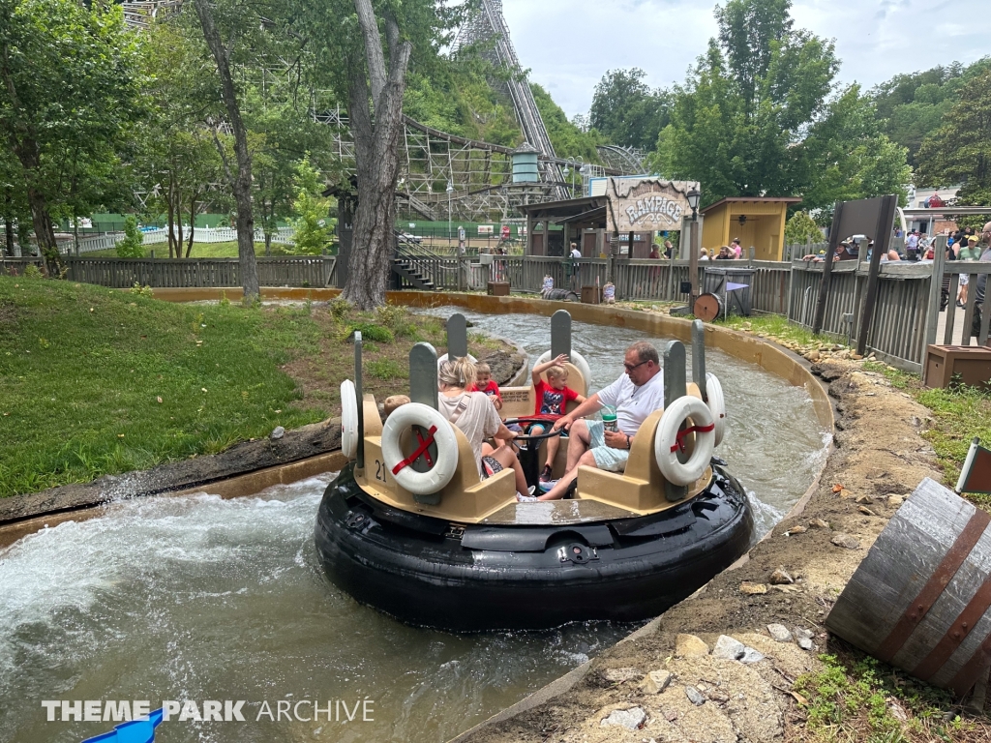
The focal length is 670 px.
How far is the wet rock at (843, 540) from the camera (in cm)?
346.3
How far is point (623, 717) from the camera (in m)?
2.17
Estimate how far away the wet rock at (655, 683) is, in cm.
236.3
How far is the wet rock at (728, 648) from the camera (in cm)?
253.3
